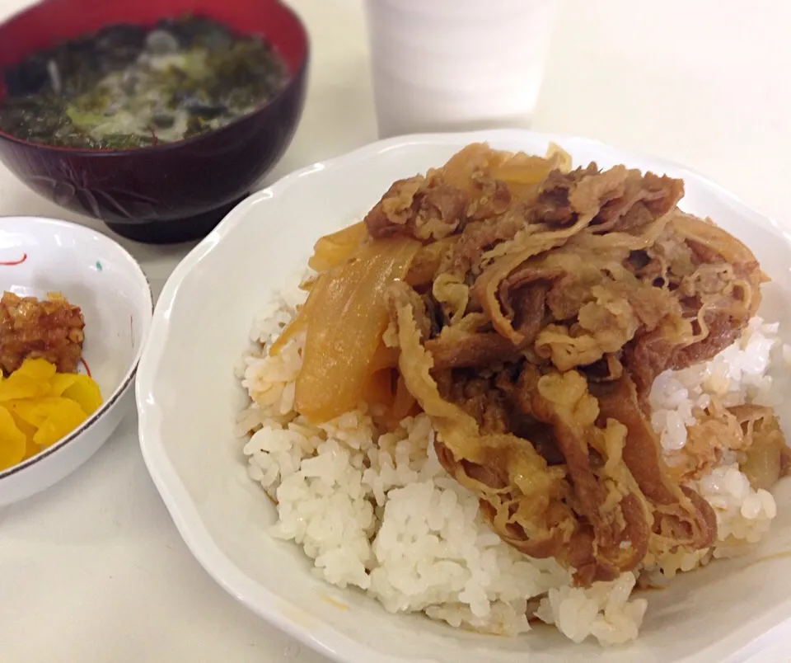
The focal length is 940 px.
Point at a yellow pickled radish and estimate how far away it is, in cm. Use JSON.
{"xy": [59, 422], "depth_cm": 31.5}
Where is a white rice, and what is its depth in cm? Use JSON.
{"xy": [438, 519], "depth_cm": 28.9}
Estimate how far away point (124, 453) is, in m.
0.326
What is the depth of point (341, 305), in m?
0.297
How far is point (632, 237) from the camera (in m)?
0.276
